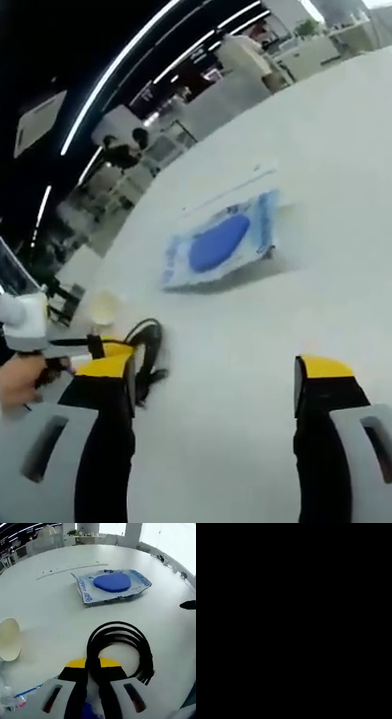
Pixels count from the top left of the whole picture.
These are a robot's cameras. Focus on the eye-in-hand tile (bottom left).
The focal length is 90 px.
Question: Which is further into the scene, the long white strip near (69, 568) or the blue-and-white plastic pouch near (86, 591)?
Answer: The long white strip

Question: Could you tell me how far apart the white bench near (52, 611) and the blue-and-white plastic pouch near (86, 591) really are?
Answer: Roughly 0.087 m

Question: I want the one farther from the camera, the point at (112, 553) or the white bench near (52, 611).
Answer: The point at (112, 553)

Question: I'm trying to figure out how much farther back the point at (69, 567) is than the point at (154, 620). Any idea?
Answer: Roughly 0.098 m

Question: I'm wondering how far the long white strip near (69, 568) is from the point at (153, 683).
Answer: Roughly 0.405 m

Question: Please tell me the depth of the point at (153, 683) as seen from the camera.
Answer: Roughly 0.107 m

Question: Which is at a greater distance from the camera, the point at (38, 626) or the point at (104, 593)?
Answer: The point at (104, 593)

